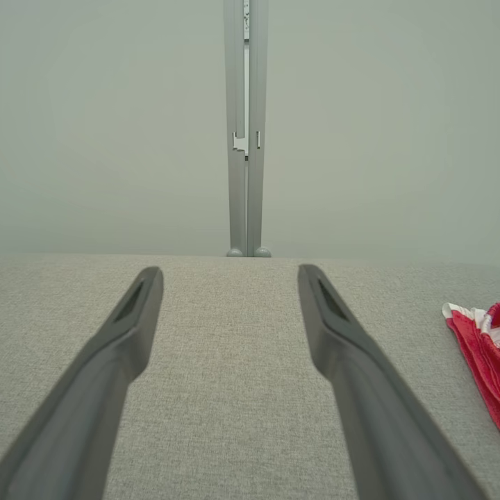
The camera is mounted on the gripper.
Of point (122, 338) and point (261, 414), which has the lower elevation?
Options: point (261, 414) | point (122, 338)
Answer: point (261, 414)
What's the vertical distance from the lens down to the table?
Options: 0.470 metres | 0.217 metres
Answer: 0.217 metres
